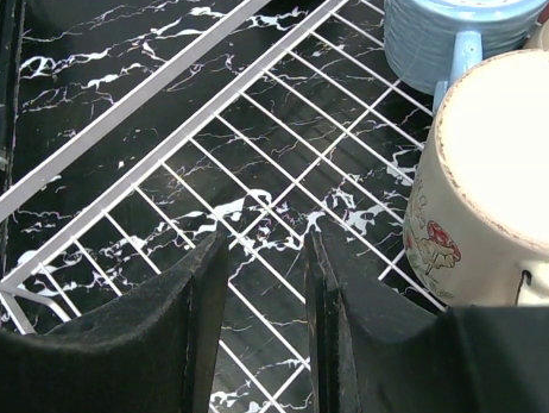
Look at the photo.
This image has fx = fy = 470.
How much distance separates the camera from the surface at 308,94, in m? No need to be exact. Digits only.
0.40
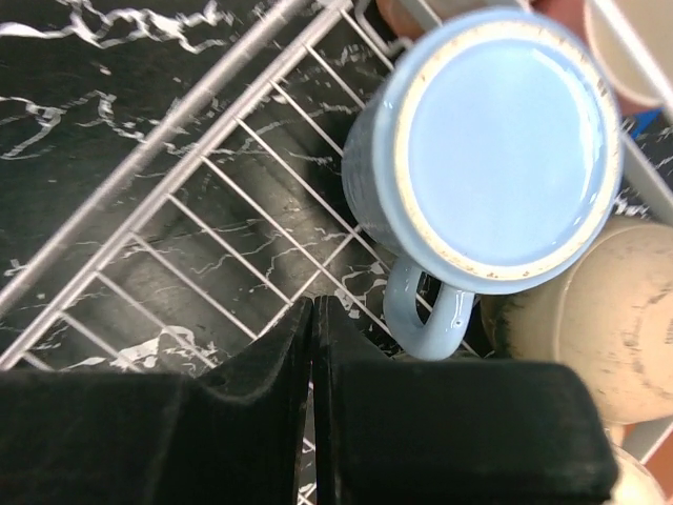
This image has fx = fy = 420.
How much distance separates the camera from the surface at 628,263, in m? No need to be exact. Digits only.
0.17
